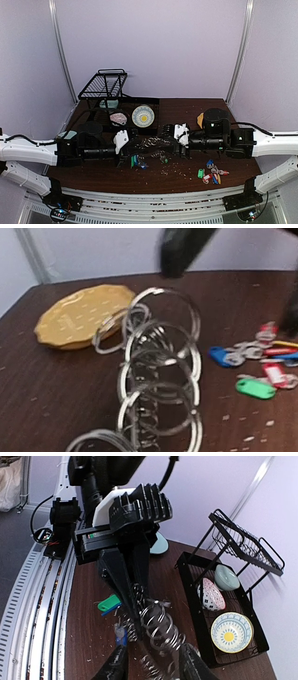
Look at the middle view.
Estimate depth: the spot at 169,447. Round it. 35 cm.
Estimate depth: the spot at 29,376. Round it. 52 cm.
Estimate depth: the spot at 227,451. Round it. 32 cm.
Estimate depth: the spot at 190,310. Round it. 55 cm.
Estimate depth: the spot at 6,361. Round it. 57 cm.
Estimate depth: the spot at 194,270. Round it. 71 cm.
